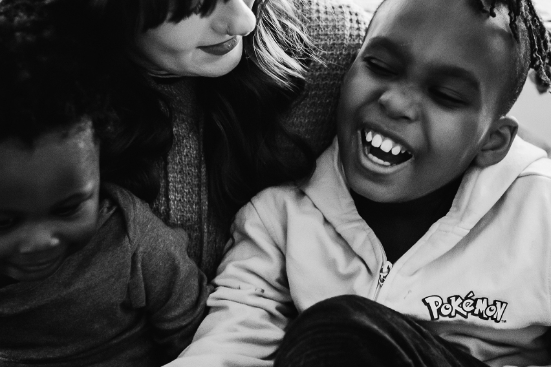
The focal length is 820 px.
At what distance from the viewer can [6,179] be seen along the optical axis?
0.67 meters

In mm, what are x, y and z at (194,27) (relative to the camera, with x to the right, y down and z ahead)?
(-76, -148, 779)

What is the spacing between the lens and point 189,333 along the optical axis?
886mm

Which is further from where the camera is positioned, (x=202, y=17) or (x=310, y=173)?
(x=310, y=173)

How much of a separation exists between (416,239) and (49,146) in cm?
41

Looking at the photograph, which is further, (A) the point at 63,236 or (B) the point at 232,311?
(B) the point at 232,311

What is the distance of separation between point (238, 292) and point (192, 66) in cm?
24

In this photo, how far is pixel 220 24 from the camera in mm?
790

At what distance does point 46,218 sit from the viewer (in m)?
0.71

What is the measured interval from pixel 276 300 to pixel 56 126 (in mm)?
336

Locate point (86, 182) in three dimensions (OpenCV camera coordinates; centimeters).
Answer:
(-16, 0, 71)

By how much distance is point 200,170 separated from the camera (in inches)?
36.4

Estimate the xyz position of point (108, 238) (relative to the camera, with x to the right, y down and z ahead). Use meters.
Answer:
(-0.16, 0.05, 0.81)

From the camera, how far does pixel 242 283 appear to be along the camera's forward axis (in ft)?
2.92

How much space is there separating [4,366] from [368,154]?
42cm

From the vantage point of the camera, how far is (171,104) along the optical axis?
2.95 ft

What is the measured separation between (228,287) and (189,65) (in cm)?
25

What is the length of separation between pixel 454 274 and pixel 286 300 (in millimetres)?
194

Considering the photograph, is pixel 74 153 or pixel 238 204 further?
pixel 238 204

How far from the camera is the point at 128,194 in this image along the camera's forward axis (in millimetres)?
847

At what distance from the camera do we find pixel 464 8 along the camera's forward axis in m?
0.84
